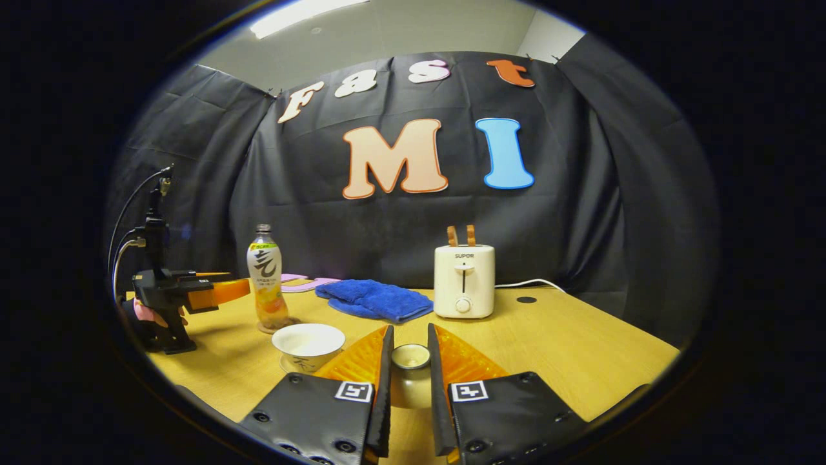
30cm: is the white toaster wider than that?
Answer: No
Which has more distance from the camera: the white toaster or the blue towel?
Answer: It's the blue towel.
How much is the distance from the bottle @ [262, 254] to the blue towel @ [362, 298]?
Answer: Around 29.9cm, point to point.
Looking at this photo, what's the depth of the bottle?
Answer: 27.6cm, roughly.
